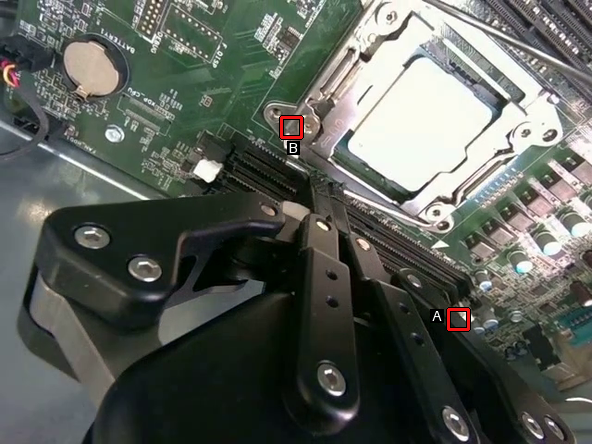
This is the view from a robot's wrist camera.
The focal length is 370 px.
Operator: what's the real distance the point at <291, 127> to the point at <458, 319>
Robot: From the point at <291, 127> to the point at <458, 319> it is 90 millimeters.
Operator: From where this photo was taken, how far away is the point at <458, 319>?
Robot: The estimated depth of the point at <458, 319> from the camera is 105 millimeters.
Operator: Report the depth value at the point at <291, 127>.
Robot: The estimated depth of the point at <291, 127> from the camera is 145 millimeters.
